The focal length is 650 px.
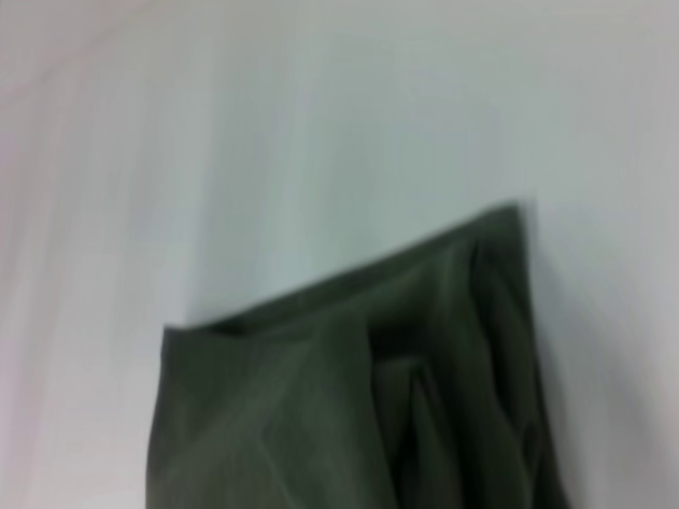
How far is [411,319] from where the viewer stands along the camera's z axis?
0.304 m

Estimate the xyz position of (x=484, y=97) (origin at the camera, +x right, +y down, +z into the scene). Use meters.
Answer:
(0.071, -0.077, 0.321)

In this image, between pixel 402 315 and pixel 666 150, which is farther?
pixel 402 315

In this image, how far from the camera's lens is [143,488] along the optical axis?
1.429 ft

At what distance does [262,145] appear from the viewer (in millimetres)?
439

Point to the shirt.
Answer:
(352, 404)

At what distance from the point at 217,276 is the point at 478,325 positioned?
0.697 ft

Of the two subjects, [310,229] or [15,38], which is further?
[15,38]

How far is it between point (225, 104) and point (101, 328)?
0.210 m

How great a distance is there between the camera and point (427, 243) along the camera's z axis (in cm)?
32.4

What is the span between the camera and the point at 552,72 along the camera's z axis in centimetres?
29.8

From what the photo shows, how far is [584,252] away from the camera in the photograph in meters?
0.270

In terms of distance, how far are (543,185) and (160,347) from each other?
293 mm

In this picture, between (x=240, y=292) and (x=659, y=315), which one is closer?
(x=659, y=315)

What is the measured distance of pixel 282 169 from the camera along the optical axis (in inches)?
16.48

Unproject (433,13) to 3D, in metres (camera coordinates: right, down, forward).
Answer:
(0.051, -0.131, 0.356)

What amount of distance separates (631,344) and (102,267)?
0.439 metres

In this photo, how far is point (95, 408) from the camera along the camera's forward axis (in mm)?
512
